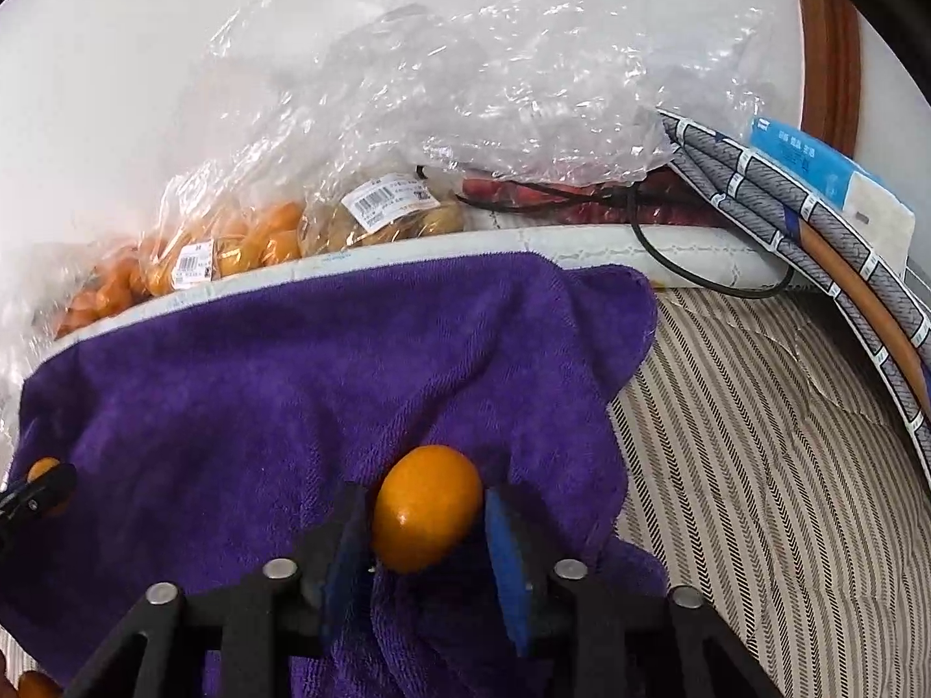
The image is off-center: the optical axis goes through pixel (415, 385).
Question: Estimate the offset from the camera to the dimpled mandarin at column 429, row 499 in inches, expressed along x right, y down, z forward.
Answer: (0.1, 1.2, 4.4)

